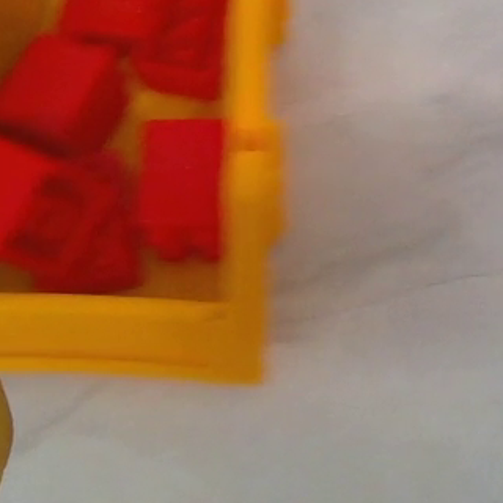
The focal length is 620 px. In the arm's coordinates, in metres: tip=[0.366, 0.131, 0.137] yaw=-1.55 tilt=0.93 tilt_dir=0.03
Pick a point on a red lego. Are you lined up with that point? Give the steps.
Red lego: at (62, 99)
Going straight down, the gripper lands at: (321, 449)
Offset right in the picture ≈ -0.091 m
Offset up in the picture ≈ 0.113 m
Picture right, in the arm's axes = (cos(yaw), sin(yaw)) = (cos(-1.55), sin(-1.55)) = (0.021, -1.000)
Picture up, in the arm's axes = (-sin(yaw), cos(yaw)) = (1.000, 0.021)
Move = offset right × picture right + offset up × picture up = -0.091 × (0.021, -1.000) + 0.113 × (1.000, 0.021) = (0.111, 0.093) m
Target = tip + move = (0.366, 0.131) + (0.111, 0.093) = (0.477, 0.224) m
Distance to move = √(0.111² + 0.093²) = 0.145 m
Lined up (within 0.02 m)? 0.145 ≥ 0.02, so no
